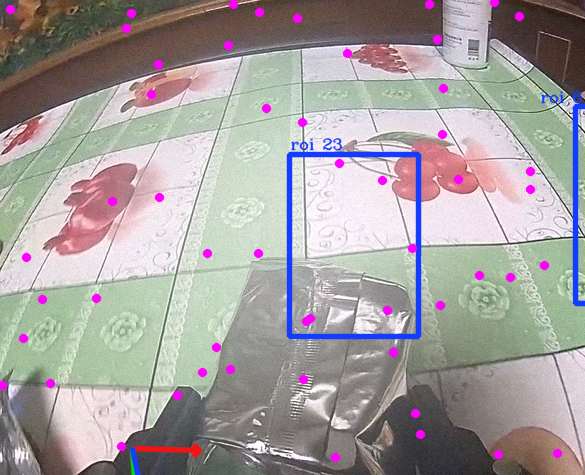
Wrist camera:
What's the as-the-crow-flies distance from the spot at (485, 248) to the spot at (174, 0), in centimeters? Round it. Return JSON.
{"result_cm": 110}

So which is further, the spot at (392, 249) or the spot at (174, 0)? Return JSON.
{"result": "spot at (174, 0)"}

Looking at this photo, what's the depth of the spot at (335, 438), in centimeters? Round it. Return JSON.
{"result_cm": 9}

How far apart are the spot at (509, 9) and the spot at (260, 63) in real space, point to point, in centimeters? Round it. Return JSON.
{"result_cm": 94}

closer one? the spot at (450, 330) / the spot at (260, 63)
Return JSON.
{"result": "spot at (450, 330)"}

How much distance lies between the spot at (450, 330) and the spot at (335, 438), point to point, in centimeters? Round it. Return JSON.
{"result_cm": 7}

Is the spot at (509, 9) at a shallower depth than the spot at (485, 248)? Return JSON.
{"result": false}

